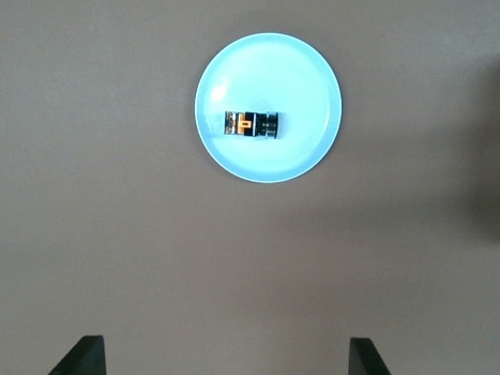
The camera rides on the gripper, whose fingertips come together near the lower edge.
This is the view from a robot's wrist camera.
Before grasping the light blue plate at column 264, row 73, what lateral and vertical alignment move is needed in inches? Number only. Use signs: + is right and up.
1, 8
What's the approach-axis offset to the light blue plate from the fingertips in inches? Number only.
15
